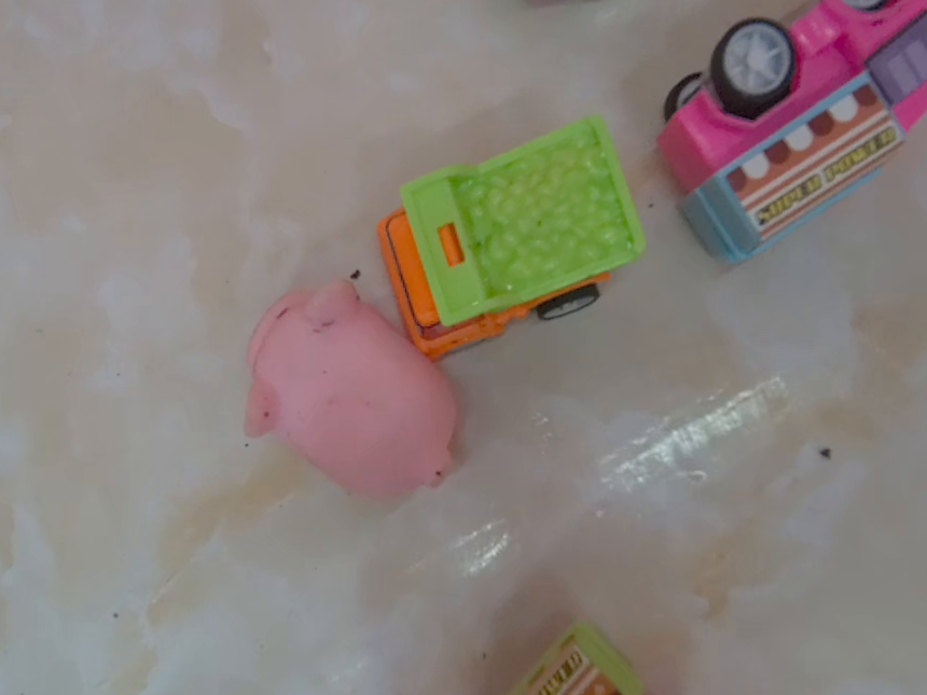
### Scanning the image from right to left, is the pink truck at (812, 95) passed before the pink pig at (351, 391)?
yes

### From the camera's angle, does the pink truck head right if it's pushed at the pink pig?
no

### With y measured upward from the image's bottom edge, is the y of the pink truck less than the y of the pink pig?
no

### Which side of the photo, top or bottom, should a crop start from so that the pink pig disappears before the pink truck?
bottom

